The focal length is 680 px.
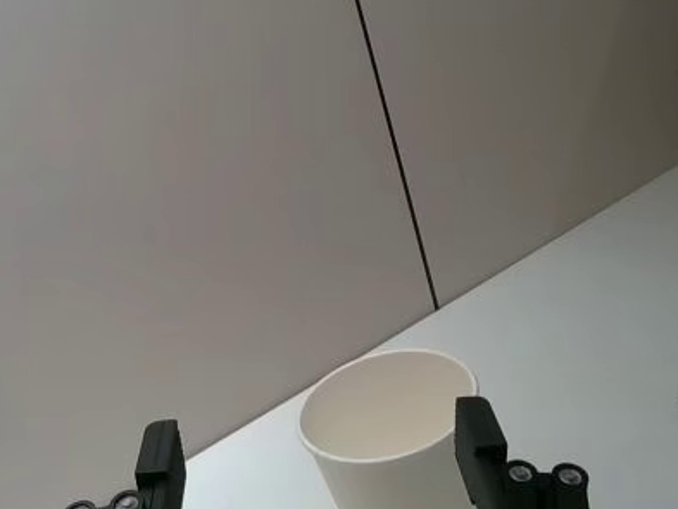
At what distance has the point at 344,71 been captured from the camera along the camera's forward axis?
1.763 feet

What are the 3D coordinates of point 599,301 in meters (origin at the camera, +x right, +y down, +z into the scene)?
(0.213, 0.037, 0.577)

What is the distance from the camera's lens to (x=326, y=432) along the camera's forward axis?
348 millimetres

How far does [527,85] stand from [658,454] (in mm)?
361

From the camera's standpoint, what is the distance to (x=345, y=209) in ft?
1.84

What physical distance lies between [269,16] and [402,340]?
0.29 m

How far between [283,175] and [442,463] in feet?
0.94

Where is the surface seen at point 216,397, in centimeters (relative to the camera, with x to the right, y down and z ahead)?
(-9.4, 10.8, 52.0)

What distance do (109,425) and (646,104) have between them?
618 mm

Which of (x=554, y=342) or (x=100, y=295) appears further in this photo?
(x=554, y=342)

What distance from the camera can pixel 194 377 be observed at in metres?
0.51

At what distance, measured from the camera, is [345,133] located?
21.58 inches

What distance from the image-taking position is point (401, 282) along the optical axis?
60.5cm

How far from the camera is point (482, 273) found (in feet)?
2.15

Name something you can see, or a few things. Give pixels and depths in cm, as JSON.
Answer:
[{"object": "cup", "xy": [401, 466], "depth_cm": 28.8}]

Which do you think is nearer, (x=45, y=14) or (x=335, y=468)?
(x=335, y=468)

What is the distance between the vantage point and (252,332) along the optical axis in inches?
20.88

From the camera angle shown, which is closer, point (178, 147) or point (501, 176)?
point (178, 147)
